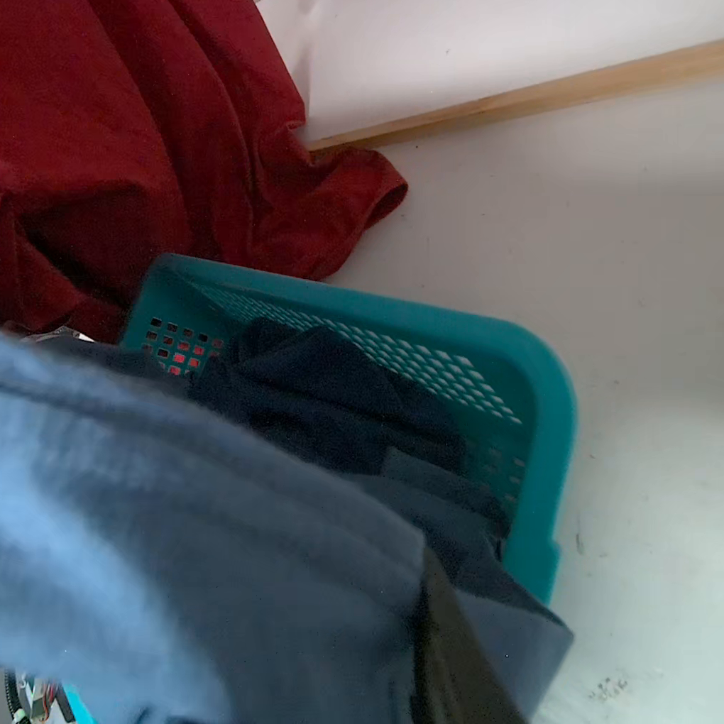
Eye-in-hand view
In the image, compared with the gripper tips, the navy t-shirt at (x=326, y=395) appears higher.
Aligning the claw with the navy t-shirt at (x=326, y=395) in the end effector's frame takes 1.3 cm left and 8.4 cm down.
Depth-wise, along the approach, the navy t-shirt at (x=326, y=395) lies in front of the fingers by 16.5 cm.
